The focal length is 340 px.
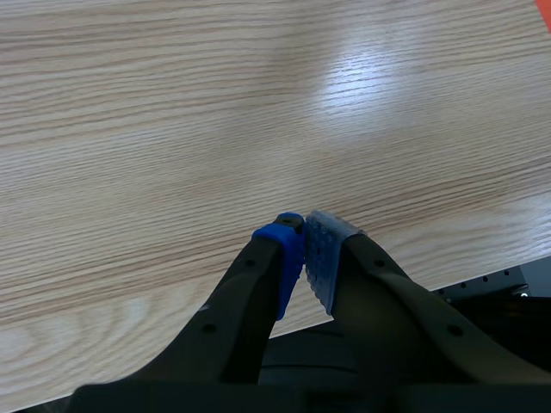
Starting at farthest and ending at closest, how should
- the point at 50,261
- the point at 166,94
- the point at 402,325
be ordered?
the point at 166,94, the point at 50,261, the point at 402,325

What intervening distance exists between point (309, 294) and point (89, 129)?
0.141m

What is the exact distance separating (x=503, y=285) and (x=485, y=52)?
29.5 cm

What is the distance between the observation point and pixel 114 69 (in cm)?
18.3

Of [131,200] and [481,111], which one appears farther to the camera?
[481,111]

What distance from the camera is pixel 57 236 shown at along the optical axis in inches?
6.38

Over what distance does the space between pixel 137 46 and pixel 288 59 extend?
0.280 ft

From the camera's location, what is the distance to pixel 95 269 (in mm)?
161

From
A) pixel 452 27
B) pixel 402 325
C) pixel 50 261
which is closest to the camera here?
pixel 402 325

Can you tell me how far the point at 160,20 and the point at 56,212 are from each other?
0.121 metres

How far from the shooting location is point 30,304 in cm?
15.5

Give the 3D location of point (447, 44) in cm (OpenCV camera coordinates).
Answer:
(10.5, -10.5, 20.8)

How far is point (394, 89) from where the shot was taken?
0.197 meters

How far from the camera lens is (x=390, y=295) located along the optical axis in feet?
0.302

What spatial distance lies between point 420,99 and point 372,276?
0.463 feet

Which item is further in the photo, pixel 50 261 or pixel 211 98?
pixel 211 98

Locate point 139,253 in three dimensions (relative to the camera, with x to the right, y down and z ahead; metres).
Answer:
(-0.068, 0.020, 0.164)

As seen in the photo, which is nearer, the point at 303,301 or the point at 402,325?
the point at 402,325

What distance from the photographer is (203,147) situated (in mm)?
179

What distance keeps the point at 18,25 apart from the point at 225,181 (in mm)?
143

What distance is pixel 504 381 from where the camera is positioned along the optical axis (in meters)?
0.063

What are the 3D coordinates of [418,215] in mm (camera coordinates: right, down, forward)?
(76, 1, 183)

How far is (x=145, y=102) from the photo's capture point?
0.593ft
